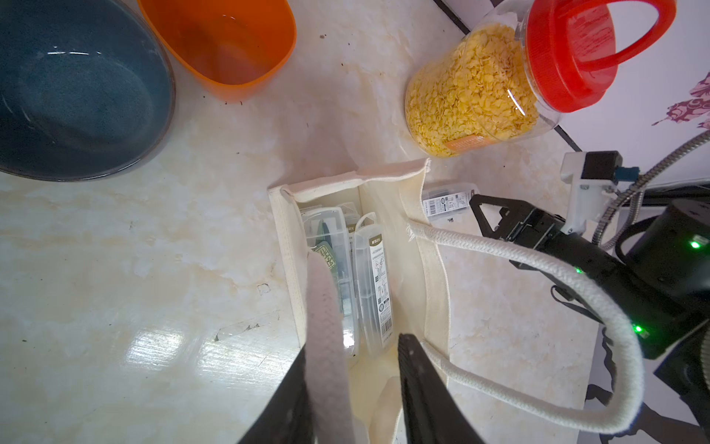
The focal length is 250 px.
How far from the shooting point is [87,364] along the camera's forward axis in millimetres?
231

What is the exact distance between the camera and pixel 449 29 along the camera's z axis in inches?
16.44

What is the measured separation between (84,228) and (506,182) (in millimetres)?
598

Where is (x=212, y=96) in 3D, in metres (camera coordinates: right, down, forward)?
(-0.159, -0.120, 0.272)

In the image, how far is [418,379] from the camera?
75mm

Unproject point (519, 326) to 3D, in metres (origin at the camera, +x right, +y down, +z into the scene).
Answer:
(0.320, 0.210, 0.491)

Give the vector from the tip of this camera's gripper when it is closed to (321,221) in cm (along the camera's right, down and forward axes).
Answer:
(-3.5, -4.3, 15.1)

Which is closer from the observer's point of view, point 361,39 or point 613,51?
point 613,51

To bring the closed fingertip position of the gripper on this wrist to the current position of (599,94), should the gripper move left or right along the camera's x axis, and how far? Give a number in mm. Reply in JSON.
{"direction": "right", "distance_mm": 222}

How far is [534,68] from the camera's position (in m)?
0.223

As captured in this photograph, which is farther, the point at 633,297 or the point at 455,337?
the point at 455,337

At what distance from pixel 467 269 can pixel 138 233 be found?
456mm

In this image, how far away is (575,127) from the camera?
0.575 meters

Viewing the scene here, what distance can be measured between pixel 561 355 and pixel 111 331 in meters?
0.783

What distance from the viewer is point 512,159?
0.484 metres

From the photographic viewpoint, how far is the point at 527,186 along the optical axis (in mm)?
504

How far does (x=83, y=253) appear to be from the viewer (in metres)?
0.229

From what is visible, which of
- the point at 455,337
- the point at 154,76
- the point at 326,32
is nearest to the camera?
the point at 154,76

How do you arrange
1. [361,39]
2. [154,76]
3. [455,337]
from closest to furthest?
[154,76] < [361,39] < [455,337]

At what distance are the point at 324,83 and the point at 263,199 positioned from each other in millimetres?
162

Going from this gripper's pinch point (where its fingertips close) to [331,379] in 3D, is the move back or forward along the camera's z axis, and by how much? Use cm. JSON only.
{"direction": "back", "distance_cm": 2.6}

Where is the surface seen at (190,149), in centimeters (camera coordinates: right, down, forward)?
(-17.7, -6.4, 26.4)

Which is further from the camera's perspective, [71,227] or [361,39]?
[361,39]

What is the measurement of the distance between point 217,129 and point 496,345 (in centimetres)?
55.4

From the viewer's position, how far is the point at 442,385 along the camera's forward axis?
71 millimetres

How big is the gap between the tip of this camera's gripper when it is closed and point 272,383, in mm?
267

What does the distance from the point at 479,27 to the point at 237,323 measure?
415 millimetres
